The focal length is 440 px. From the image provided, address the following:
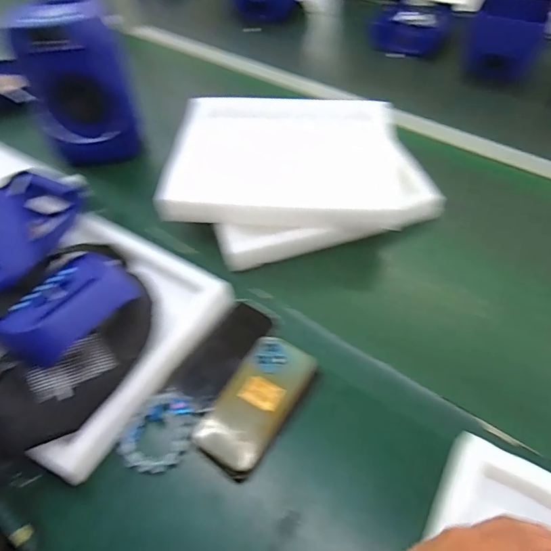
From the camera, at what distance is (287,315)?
0.611 meters

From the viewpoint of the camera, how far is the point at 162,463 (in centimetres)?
48.9

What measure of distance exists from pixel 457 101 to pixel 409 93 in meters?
0.129

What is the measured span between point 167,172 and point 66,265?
21.4 cm

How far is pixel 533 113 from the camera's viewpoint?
1.044 metres

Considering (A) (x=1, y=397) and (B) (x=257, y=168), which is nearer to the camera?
(A) (x=1, y=397)

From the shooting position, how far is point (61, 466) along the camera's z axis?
45.9cm

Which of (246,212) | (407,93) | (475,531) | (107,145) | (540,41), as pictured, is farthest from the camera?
(407,93)

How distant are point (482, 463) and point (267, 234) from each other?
402 mm

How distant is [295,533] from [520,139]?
3.442 feet

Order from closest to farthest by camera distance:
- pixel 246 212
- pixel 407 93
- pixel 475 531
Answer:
pixel 475 531 < pixel 246 212 < pixel 407 93

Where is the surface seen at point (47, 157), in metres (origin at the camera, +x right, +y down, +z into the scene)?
(-0.451, -0.234, 0.865)

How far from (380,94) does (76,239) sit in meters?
0.911

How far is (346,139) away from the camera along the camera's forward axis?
75.6cm

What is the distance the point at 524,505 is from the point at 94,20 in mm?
931

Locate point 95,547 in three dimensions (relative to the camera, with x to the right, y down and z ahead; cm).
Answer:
(-18.2, 27.5, 44.1)

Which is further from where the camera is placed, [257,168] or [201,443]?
[257,168]

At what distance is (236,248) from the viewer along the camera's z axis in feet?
2.181

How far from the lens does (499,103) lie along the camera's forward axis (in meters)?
1.083

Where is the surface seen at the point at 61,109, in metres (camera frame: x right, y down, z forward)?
(-0.389, -0.301, 0.795)

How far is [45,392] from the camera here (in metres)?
0.469

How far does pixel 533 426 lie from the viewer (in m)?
0.729

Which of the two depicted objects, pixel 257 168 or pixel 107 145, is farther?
pixel 107 145
